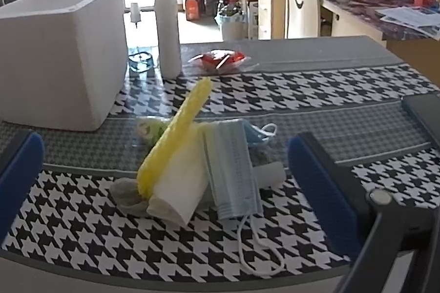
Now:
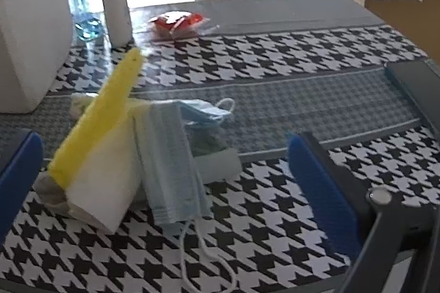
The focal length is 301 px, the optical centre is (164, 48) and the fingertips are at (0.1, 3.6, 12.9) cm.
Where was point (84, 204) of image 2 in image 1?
[169, 200]
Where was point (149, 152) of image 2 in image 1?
[217, 160]
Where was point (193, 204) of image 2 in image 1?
[251, 202]
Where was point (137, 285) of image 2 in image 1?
[203, 269]
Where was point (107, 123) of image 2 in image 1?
[184, 137]
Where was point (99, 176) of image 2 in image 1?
[178, 178]
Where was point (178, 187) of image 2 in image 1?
[240, 188]
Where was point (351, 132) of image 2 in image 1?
[372, 153]
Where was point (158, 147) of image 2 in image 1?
[225, 156]
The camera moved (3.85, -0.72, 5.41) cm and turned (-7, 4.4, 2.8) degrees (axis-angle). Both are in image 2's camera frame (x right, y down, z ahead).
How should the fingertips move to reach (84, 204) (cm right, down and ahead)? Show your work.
Match in image 1: (169, 200)
Lens distortion: too large to triangulate
Depth ≈ 15.2 cm
Right of the camera ≈ -4.6 cm
Down from the camera ≈ 9.0 cm
From the fingertips = (right, down, depth) - fingertips = (-4.6, 9.0, 15.2) - (0.1, 3.6, 12.9) = (-4.7, 5.4, 2.3) cm
Between the fingers? no
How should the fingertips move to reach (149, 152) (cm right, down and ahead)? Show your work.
Match in image 1: (217, 160)
Lens distortion: too large to triangulate
Depth ≈ 18.1 cm
Right of the camera ≈ -0.9 cm
Down from the camera ≈ 6.5 cm
From the fingertips = (right, down, depth) - fingertips = (-0.9, 6.5, 18.1) - (0.1, 3.6, 12.9) = (-1.0, 2.9, 5.2) cm
Between the fingers? no
